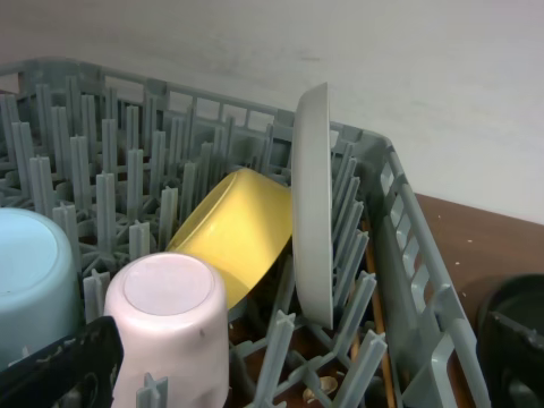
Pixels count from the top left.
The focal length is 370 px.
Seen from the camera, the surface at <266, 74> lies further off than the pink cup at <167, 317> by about 397 mm.
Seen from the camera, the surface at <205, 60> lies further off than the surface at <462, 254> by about 105 mm.
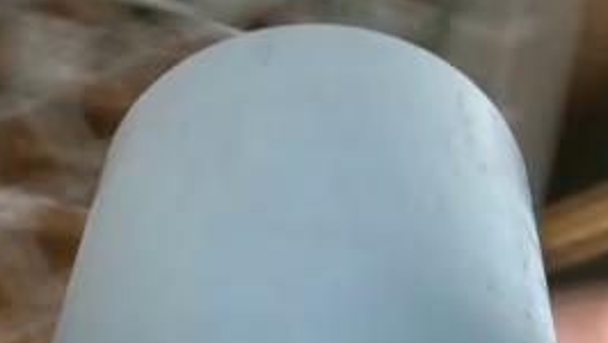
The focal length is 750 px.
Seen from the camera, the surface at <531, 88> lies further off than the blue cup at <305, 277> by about 331 mm.
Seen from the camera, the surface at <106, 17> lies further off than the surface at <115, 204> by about 211 mm.
